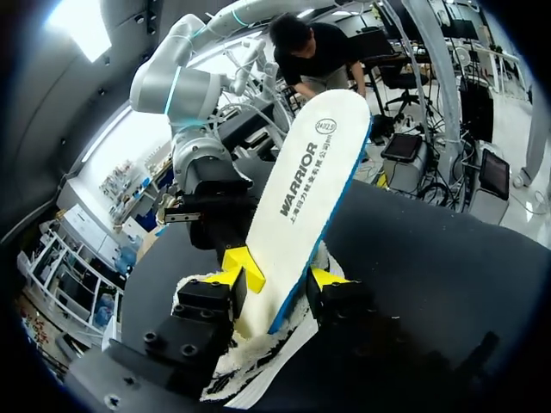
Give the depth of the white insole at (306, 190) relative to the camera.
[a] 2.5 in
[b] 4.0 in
[b]
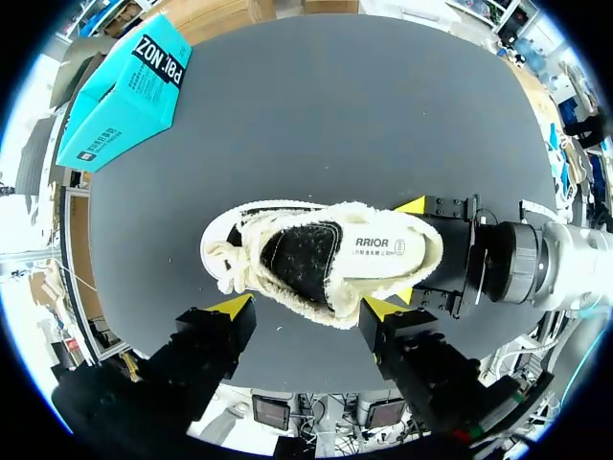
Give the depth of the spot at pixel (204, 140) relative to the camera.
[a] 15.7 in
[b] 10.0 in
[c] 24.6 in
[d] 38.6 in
[b]
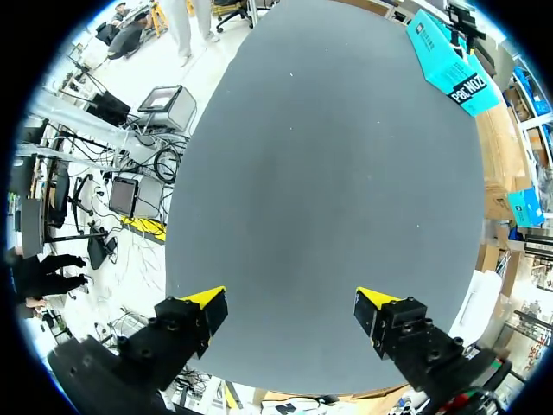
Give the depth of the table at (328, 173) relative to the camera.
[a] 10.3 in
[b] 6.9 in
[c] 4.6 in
[a]
